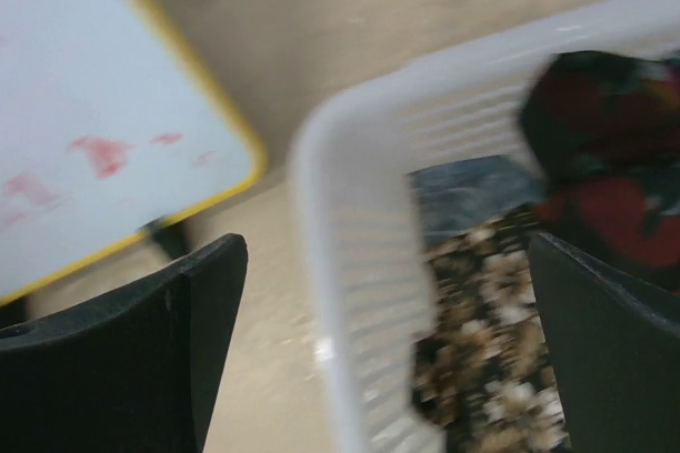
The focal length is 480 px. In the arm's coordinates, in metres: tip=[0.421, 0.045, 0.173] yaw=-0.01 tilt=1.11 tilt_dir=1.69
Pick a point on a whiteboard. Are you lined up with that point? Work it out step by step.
Whiteboard: at (23, 87)
Spot straight below the gripper: (445, 265)
Error right in the picture ~ -0.224 m
Error up in the picture ~ 0.098 m
Picture right, in the arm's axes = (cos(yaw), sin(yaw)) = (cos(-0.01), sin(-0.01)) = (1.000, -0.010)
Picture up, in the arm's axes = (-sin(yaw), cos(yaw)) = (0.010, 1.000)
Move = error right * picture right + error up * picture up = -0.224 * (1.000, -0.010) + 0.098 * (0.010, 1.000) = (-0.223, 0.100) m
New position = tip + move = (0.421, 0.045) + (-0.223, 0.100) = (0.198, 0.145) m
Distance to move = sqrt((-0.223)**2 + 0.100**2) = 0.244 m
Lined up (within 0.02 m)? 0.244 >= 0.02, so no
